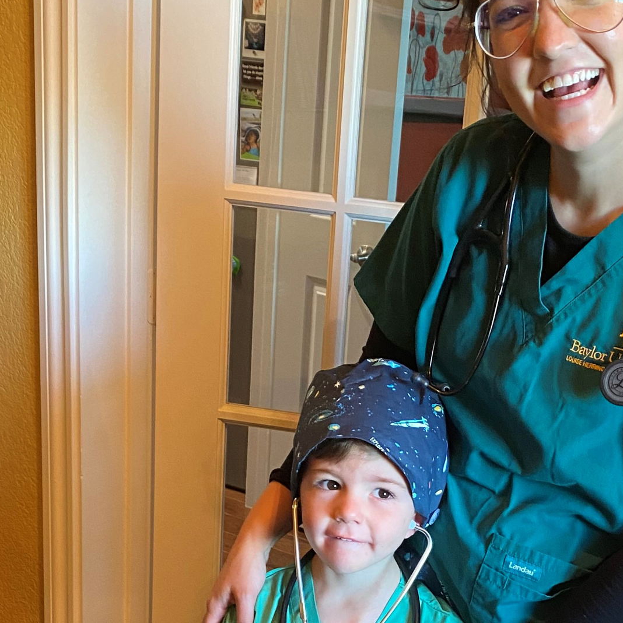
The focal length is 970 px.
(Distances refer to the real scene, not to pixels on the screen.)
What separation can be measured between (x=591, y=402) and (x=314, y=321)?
669 mm

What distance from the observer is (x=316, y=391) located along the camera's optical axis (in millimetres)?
1069

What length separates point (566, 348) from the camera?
99 centimetres

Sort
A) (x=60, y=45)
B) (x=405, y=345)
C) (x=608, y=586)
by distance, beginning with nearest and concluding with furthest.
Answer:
(x=608, y=586) < (x=405, y=345) < (x=60, y=45)

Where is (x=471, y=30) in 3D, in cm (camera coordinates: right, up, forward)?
(18, 31, 109)

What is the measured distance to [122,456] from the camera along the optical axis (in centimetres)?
162

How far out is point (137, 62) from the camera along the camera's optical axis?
149cm

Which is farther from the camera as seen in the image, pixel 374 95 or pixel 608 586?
pixel 374 95

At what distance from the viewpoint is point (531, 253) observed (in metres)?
1.03

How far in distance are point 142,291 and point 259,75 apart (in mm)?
381

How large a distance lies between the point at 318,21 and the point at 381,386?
686 millimetres

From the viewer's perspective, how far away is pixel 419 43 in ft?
4.78

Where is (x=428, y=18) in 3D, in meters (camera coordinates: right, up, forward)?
(0.17, 0.43, 1.44)

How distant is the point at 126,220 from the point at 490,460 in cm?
74

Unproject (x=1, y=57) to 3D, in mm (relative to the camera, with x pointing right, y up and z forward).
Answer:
(-449, 369, 1517)

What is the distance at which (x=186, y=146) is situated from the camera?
1525 mm

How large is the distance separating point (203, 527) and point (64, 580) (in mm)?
233

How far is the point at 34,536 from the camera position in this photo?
1655 mm

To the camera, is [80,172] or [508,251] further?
[80,172]

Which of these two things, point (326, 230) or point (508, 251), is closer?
point (508, 251)

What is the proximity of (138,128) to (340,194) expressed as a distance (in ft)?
1.05

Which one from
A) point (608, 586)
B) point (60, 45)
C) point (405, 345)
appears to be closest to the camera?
point (608, 586)

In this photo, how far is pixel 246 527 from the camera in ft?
3.79
